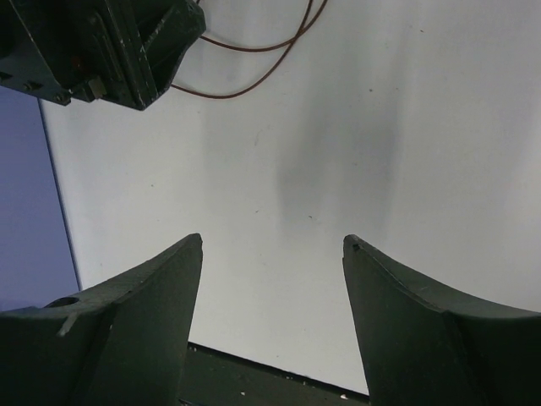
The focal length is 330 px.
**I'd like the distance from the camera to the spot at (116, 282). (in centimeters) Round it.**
9 cm

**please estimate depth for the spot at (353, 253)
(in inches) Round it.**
5 in

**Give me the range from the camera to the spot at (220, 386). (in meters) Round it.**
0.30 m

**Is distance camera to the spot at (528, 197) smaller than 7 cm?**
No

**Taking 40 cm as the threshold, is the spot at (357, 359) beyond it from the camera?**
No

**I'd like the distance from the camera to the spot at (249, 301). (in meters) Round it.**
0.26 m

